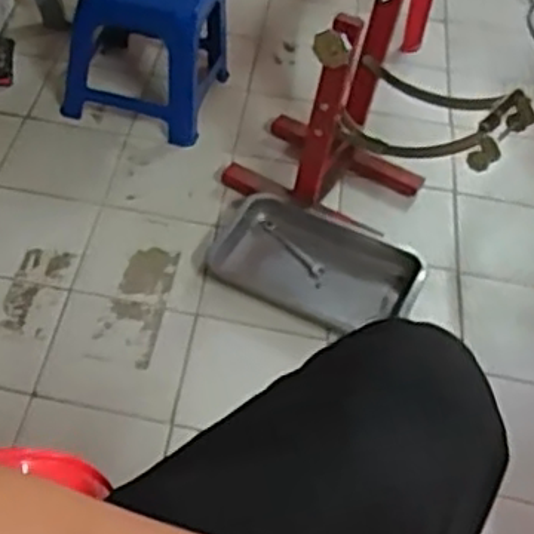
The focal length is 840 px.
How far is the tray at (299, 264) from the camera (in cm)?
134.7
